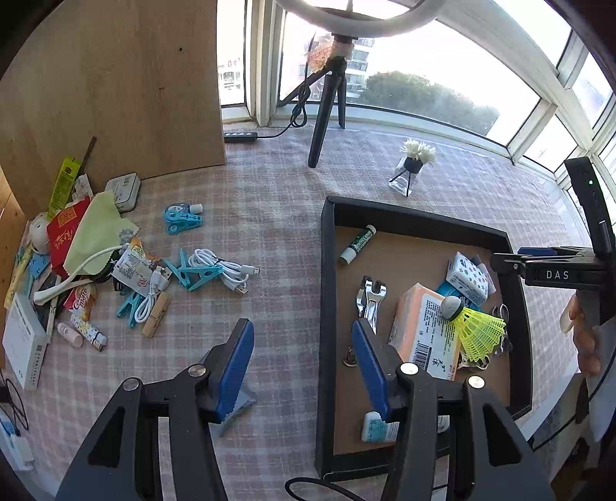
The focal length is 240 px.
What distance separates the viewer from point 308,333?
0.26 m

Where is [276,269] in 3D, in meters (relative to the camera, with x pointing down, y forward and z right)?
(0.011, 0.287, -0.034)

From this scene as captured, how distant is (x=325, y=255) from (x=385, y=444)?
0.788 feet

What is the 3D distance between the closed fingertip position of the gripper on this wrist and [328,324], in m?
0.10

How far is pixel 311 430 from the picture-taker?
211mm

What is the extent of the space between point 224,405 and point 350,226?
28.9 cm

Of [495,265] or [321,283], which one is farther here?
[321,283]

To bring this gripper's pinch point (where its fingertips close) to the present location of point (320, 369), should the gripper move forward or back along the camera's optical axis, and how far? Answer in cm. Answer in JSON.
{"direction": "forward", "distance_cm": 10.9}

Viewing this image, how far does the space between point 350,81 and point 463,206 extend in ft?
1.17

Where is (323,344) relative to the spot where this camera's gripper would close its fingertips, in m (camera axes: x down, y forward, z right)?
(0.051, 0.103, 0.020)

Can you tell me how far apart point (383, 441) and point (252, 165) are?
42.4 cm

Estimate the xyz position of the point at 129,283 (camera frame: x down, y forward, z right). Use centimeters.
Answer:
(2.6, 22.6, -20.9)

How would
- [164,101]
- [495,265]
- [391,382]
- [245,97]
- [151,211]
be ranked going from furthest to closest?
[245,97], [151,211], [164,101], [495,265], [391,382]

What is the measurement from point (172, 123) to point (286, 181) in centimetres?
20.6

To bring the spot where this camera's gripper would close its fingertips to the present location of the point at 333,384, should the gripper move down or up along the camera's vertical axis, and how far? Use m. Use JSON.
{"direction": "down", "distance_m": 0.079}

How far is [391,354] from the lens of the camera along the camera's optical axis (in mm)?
86

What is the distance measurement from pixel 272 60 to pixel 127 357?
0.50 meters

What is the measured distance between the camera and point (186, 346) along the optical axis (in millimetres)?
233

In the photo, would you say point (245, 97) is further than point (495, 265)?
Yes

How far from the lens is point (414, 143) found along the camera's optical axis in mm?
305

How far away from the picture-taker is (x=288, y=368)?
24.0cm

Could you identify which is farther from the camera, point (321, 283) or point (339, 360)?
point (321, 283)

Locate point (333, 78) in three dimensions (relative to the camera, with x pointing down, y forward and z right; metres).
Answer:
(-0.276, 0.278, 0.044)

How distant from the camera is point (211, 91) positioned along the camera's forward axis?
0.25 meters

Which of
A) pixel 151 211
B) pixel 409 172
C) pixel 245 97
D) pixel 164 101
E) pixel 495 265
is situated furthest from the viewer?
pixel 245 97

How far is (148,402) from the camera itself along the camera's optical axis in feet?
0.19

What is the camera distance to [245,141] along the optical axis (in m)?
0.38
